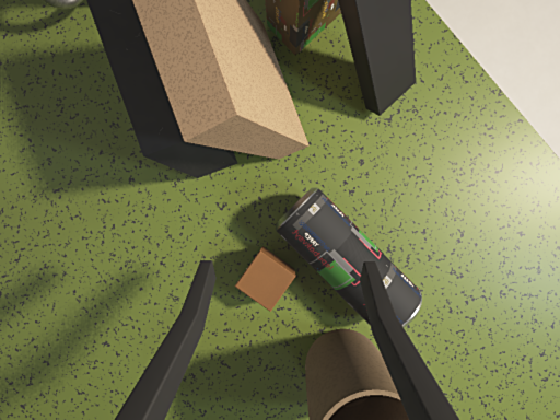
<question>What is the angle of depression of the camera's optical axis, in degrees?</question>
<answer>89</answer>
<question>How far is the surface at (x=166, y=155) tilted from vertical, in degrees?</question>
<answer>0</answer>
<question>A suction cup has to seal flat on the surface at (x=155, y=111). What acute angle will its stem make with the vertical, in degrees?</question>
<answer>0</answer>
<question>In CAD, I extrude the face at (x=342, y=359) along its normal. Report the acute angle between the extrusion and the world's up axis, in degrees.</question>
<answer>89</answer>
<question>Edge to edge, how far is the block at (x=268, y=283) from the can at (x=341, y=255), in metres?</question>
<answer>0.015</answer>
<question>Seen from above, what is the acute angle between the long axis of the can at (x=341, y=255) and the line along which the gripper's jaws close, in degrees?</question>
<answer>45</answer>
